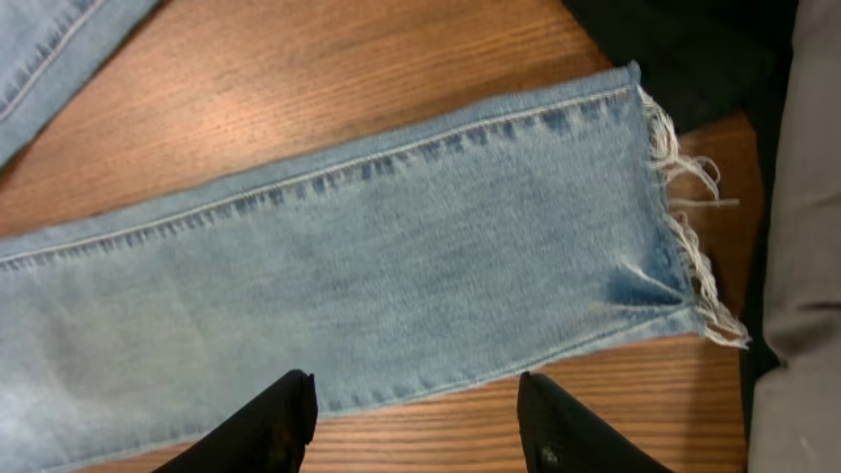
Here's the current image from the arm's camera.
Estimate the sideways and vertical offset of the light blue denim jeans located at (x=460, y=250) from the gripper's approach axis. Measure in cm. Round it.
2 to the right; 3 down
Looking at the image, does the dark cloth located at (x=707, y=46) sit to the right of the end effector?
Yes.
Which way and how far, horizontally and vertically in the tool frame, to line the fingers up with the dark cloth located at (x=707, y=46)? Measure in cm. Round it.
11 to the right; 7 up
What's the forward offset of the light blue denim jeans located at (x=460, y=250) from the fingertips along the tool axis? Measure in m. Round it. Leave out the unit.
0.12
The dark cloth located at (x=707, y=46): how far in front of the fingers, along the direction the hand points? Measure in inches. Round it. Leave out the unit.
4
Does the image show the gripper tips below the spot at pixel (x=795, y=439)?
No.
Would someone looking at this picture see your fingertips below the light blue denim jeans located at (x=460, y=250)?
Yes.
